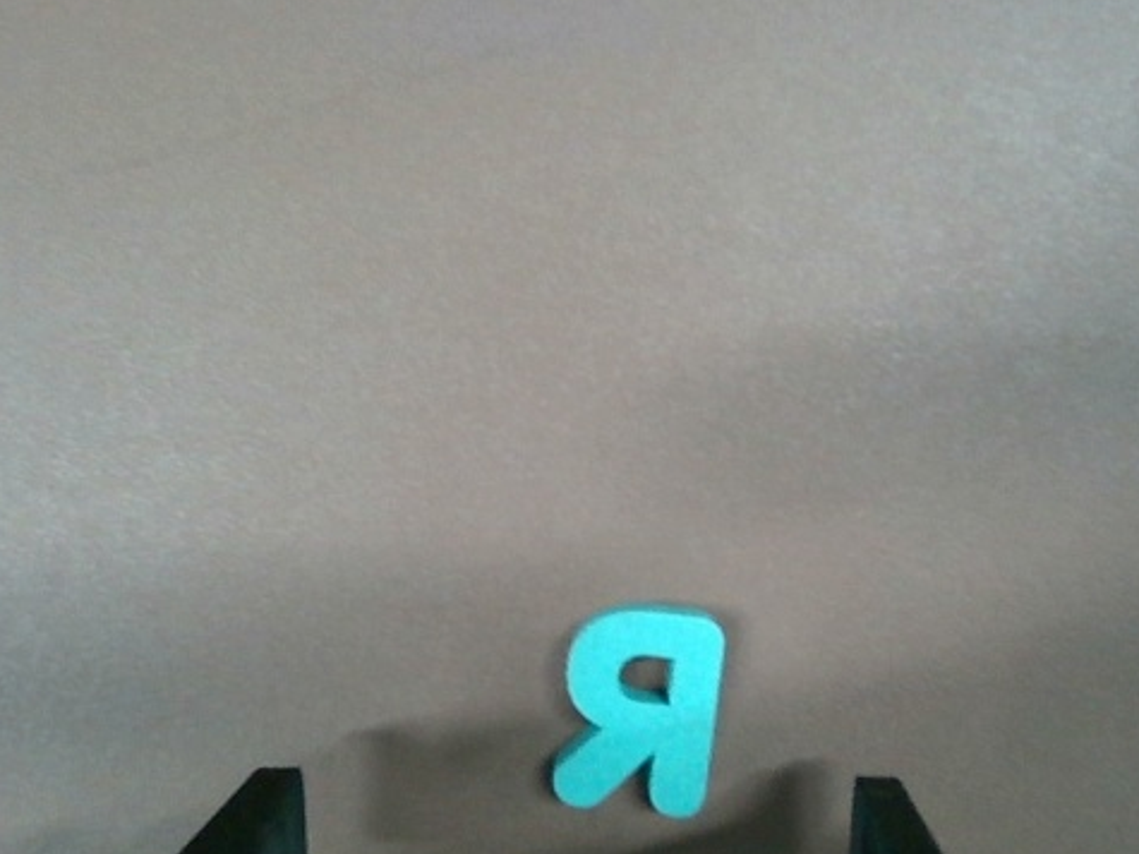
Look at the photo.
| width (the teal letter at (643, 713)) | 2.4 centimetres |
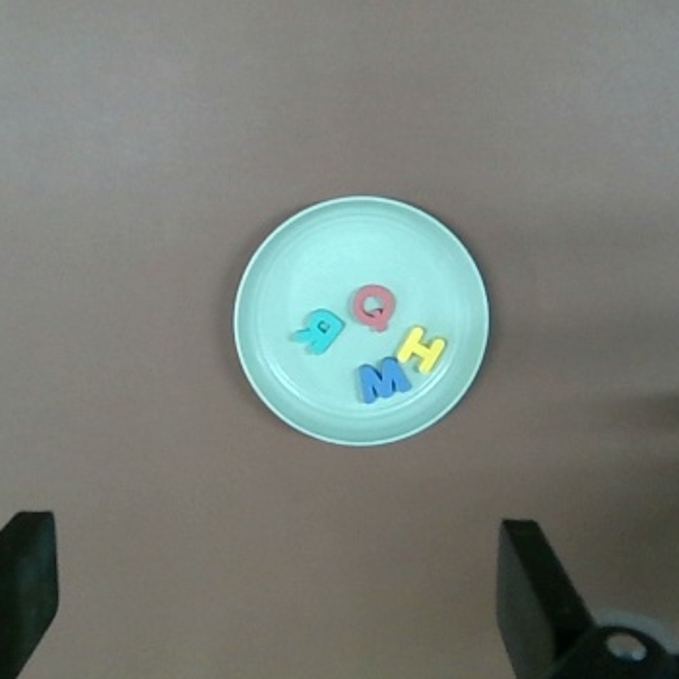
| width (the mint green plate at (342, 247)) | 20.0 centimetres |
